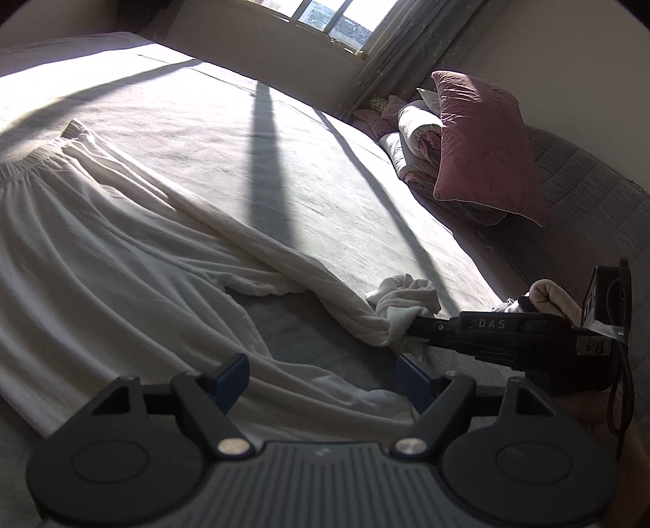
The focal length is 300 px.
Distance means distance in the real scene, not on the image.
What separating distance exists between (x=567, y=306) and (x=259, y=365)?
50.8 cm

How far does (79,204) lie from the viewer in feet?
0.564

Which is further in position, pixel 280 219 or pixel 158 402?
pixel 280 219

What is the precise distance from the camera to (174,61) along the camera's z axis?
77.8cm

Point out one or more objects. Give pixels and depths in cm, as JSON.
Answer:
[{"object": "grey bed", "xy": [252, 154], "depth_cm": 43.1}, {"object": "bunched knot", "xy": [402, 297], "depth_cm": 27.5}, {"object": "pink pillow", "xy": [484, 142], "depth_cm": 77.8}]

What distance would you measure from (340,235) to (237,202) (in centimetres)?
14.3

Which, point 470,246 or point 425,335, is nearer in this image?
point 425,335

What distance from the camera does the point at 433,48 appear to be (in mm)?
1715

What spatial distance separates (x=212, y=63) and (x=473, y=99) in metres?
1.962

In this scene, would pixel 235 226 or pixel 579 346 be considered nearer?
pixel 579 346

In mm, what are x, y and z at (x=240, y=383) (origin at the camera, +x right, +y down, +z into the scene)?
(-35, 42, 123)

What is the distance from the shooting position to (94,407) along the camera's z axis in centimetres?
6.4

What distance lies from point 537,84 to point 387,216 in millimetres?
1742

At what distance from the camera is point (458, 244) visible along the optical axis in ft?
2.358

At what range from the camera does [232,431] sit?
0.065 m

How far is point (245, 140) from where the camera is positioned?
1.530 feet

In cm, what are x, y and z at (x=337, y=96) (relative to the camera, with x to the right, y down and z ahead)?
(11.9, -151.0, 207.6)

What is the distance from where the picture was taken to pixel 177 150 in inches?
12.81
